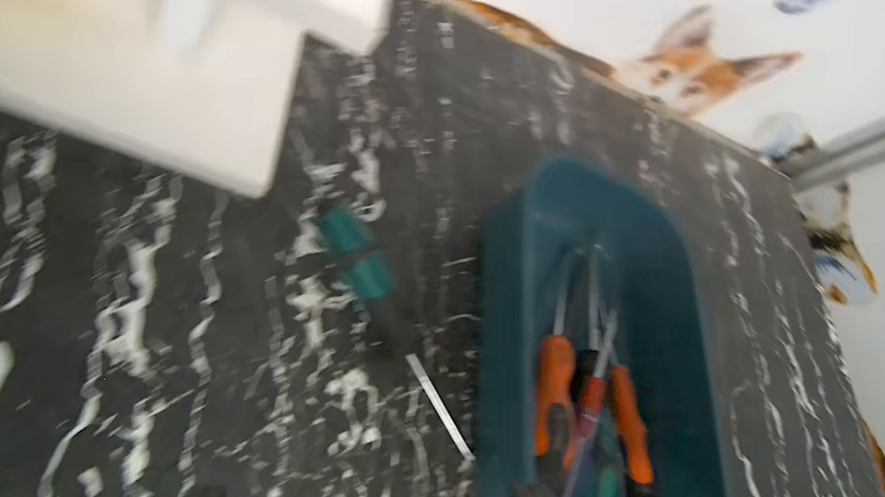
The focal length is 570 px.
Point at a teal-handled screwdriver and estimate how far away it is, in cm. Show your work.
Pixel: (347, 235)
Edges: (329, 202), (473, 459)
Span in pixels = √((473 - 329)² + (459 - 202)²) = 295 px
Real span ≈ 17.6 cm
Depth = focal length × real span / span in pixels = 570 × 17.6 / 295 = 34.0 cm
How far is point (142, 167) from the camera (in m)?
0.32
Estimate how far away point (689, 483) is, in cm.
36.9
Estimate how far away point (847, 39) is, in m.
0.56
